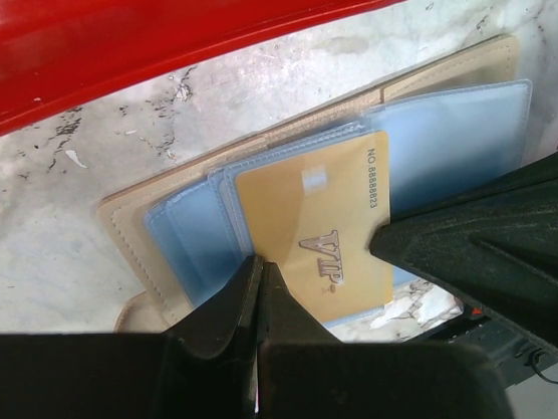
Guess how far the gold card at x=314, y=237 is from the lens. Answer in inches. About 5.9 in
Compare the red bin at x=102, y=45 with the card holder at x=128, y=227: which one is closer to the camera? The red bin
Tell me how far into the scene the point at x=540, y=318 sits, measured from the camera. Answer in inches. About 5.6 in
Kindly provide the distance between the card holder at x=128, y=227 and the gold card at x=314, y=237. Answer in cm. About 6.7 cm
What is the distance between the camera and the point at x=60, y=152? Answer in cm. About 11.0 cm
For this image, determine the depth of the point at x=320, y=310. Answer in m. About 0.174 m
